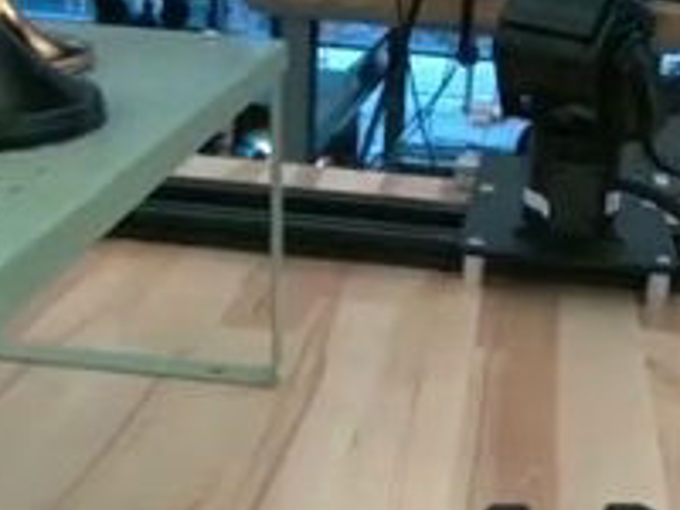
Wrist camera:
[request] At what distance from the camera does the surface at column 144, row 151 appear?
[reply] 30.9cm
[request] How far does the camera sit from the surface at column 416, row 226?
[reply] 68.6cm
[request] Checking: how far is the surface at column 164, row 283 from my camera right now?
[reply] 63.3cm
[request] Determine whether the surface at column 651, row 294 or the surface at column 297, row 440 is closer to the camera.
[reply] the surface at column 297, row 440
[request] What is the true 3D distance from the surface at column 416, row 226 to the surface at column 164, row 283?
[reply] 15.8cm
